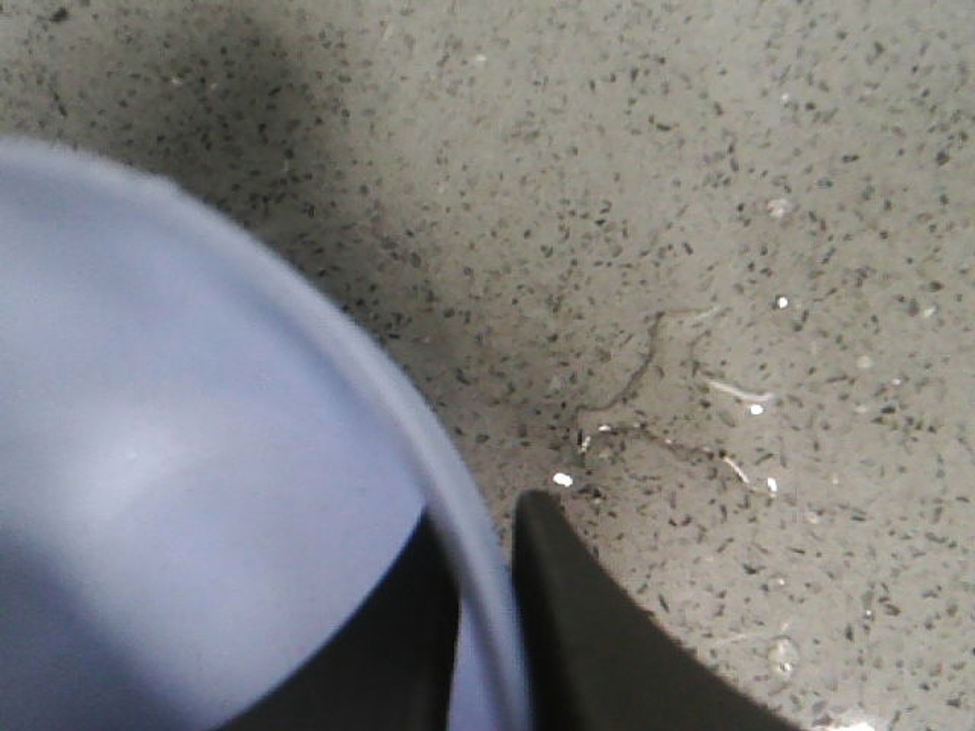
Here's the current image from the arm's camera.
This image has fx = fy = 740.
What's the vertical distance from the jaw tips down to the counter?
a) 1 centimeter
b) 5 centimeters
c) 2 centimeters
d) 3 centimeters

b

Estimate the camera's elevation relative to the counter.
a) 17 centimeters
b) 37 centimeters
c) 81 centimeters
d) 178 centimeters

a

